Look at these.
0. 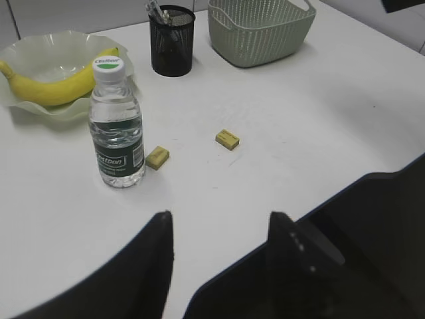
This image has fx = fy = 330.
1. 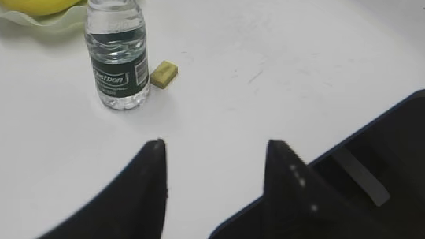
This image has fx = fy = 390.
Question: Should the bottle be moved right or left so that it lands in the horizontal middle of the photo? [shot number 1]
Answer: right

